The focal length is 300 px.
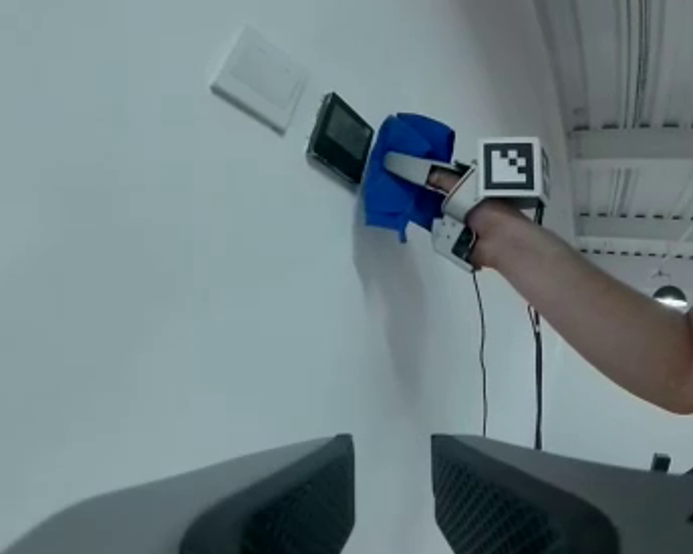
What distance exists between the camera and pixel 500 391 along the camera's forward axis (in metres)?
0.867

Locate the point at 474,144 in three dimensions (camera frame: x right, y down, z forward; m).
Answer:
(0.306, -0.331, 0.671)

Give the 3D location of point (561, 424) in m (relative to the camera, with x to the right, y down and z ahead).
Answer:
(1.579, 1.113, 1.790)

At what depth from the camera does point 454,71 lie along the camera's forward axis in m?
0.592

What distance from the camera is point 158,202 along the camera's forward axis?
0.765ft

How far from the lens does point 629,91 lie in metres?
1.605

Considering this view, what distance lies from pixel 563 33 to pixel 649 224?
315.9 centimetres

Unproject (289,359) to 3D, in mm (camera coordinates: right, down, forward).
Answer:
(-64, 91, 330)

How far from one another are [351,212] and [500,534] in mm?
366

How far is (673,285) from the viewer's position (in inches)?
113.83

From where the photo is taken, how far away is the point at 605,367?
9.86 inches

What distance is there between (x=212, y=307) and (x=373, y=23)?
0.470 metres

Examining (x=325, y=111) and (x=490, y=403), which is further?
(x=490, y=403)

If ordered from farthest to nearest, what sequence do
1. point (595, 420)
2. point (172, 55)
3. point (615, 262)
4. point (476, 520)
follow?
point (615, 262), point (595, 420), point (172, 55), point (476, 520)

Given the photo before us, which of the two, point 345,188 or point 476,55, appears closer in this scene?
point 345,188

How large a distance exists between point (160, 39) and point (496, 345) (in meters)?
0.946

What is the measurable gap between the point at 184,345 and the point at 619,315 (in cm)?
41.8

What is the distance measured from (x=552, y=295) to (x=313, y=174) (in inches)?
11.73

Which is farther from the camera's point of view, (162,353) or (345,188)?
(345,188)

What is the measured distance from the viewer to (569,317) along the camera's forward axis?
266mm

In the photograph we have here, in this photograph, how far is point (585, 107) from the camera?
2.016m

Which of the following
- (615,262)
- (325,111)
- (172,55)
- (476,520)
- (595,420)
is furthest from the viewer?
(615,262)

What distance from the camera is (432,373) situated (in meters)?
0.552
